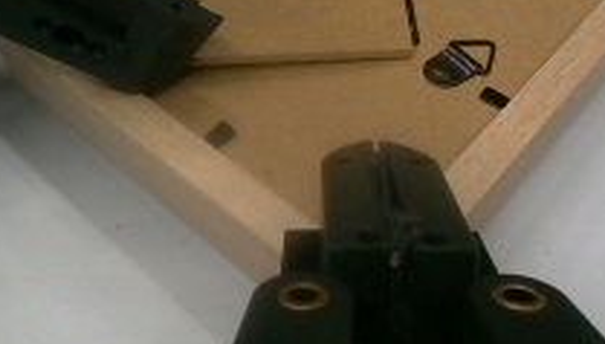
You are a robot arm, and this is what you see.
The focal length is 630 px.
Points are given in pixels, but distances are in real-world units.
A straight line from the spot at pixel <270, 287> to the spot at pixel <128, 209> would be 93 millimetres long.
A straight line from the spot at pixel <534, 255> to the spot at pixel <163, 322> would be 85 millimetres long.
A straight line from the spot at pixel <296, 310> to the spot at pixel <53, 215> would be 107 millimetres long.
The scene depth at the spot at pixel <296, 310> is 65 millimetres.
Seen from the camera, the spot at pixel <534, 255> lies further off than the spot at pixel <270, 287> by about 76 millimetres.
